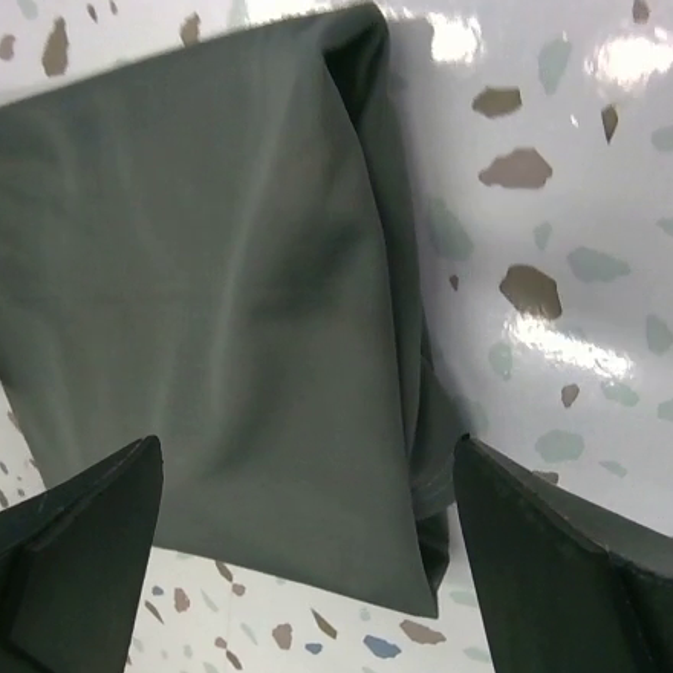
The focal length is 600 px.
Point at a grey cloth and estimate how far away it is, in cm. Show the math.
Location: (182, 233)
Edges: (149, 60), (240, 563)
Size in the image = sqrt((240 - 149)^2 + (563 - 60)^2) = 511 px
Real size: about 19.8 cm
Distance from the camera = focal length * real size / size in the image = 600 * 19.8 / 511 = 23.2 cm
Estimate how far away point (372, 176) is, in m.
0.179
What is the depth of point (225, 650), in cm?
35.0
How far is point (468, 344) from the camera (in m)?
0.207
